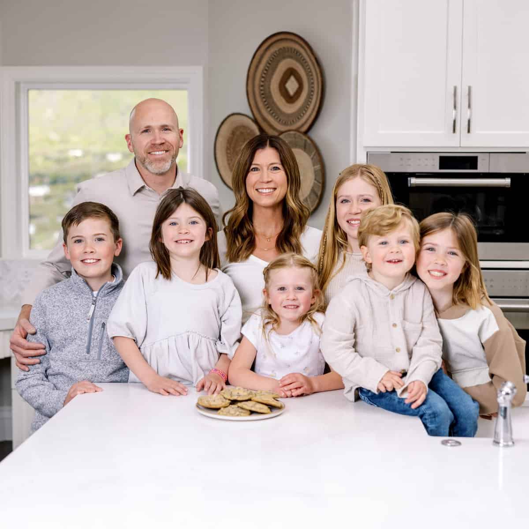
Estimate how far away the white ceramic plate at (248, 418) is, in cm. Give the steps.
Opposite edges: (197, 412), (283, 412)
Actual span ~ 20.4 cm
Apparent span = 283 - 197 = 86 px
Focal length ~ 670 px
Distance = focal length * actual span / apparent span = 670 * 20.4 / 86 = 158.9 cm
